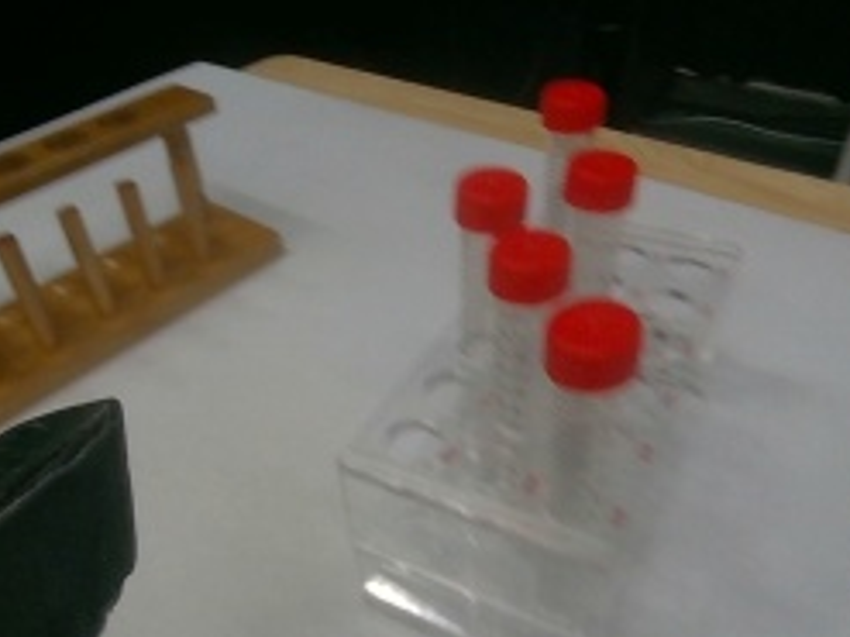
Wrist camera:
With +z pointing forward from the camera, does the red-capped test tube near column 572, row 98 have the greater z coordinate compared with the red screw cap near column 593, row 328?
Yes.
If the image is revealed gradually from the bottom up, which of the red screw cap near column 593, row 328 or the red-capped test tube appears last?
The red-capped test tube.
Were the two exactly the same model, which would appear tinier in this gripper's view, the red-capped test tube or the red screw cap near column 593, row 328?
The red-capped test tube.
